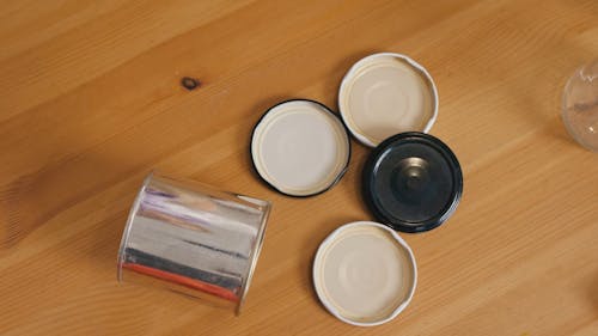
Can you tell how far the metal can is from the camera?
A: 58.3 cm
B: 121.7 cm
A: 58.3 cm

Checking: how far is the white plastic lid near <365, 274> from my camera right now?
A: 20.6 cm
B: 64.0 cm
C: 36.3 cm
B: 64.0 cm

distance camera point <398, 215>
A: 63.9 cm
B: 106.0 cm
A: 63.9 cm

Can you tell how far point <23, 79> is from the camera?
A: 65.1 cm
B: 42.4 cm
A: 65.1 cm

